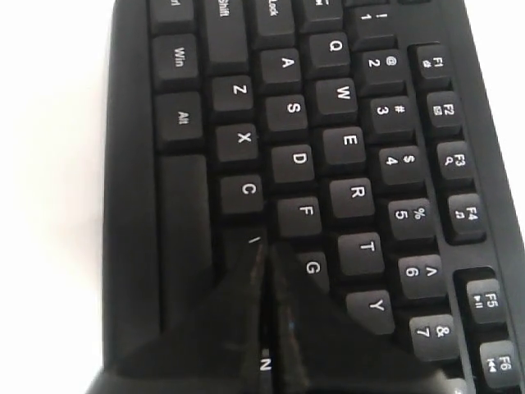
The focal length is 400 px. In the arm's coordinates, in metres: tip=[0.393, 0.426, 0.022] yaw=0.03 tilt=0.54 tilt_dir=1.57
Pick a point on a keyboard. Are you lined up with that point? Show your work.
Keyboard: at (325, 126)
Going straight down, the gripper lands at: (265, 290)
Gap right in the picture ≈ 0.021 m
Gap up in the picture ≈ 0.057 m
Picture right, in the arm's axes = (cos(yaw), sin(yaw)) = (cos(0.03), sin(0.03)) = (1.000, 0.030)
Picture up, in the arm's axes = (-sin(yaw), cos(yaw)) = (-0.030, 1.000)
Move = gap right · picture right + gap up · picture up = 0.021 · (1.000, 0.030) + 0.057 · (-0.030, 1.000) = (0.019, 0.058) m
New position = tip + move = (0.393, 0.426) + (0.019, 0.058) = (0.412, 0.484) m
Length of the move = √(0.019² + 0.058²) = 0.061 m
Lined up (within 0.02 m)? 0.061 ≥ 0.02, so no
